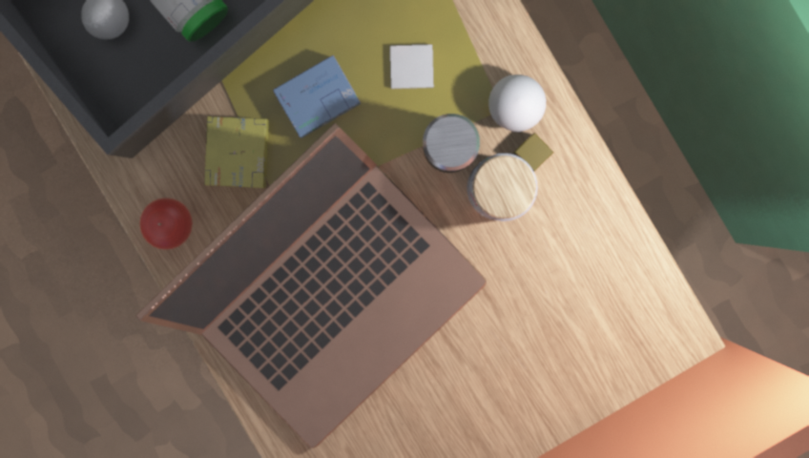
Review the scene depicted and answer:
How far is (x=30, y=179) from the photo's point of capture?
7.576 feet

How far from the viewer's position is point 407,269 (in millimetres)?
1497

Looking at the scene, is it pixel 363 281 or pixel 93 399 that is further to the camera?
pixel 93 399

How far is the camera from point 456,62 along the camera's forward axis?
1.503 metres

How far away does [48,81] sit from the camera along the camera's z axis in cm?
139.2

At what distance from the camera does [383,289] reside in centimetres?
149.7

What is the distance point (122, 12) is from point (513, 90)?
0.485 metres

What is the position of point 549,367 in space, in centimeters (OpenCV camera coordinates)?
(18.3, 17.5, 151.2)

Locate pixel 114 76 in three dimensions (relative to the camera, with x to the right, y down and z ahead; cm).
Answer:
(-36.5, -19.1, 150.8)

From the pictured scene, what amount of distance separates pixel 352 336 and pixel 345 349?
0.019 metres

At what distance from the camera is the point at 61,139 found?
2307 mm

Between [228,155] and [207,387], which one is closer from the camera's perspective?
[228,155]

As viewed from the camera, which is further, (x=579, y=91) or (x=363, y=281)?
(x=579, y=91)

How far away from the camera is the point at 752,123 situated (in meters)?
1.753

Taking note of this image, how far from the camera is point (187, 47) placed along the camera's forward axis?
1.505 meters

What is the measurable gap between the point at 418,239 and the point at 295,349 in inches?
8.11

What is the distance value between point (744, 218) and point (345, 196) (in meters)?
0.914
